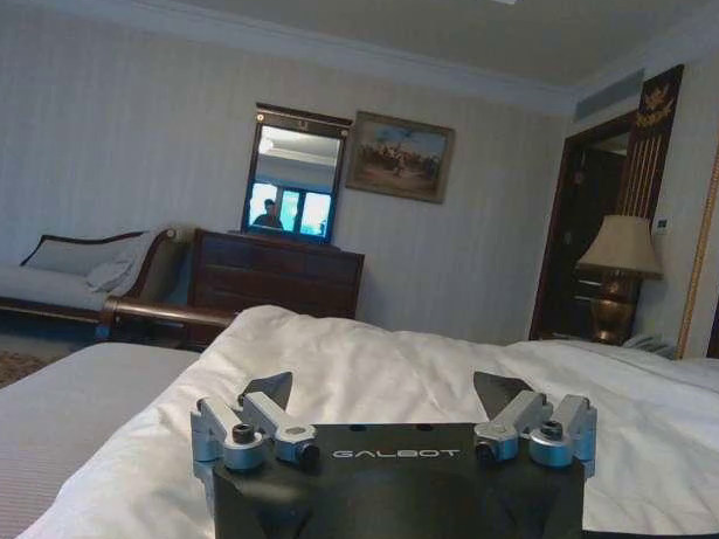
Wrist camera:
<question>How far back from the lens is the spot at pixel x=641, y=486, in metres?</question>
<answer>0.68m</answer>
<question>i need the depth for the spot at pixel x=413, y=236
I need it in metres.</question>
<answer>3.72m</answer>
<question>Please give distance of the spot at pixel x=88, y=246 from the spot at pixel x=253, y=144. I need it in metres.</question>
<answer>1.42m</answer>
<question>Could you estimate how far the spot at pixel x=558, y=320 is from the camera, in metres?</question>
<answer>3.66m</answer>
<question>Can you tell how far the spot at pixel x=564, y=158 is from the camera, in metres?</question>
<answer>3.76m</answer>
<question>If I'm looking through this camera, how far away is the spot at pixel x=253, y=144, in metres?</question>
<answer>3.52m</answer>
